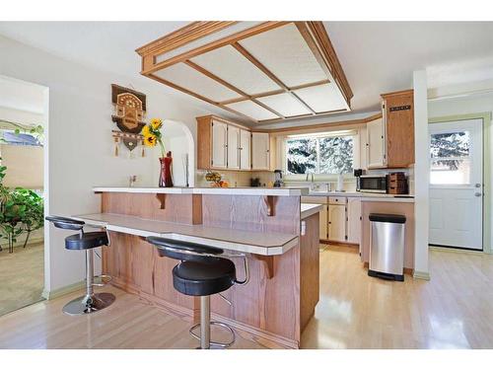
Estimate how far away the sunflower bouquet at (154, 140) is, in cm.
233.8
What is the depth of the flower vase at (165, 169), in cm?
248.4
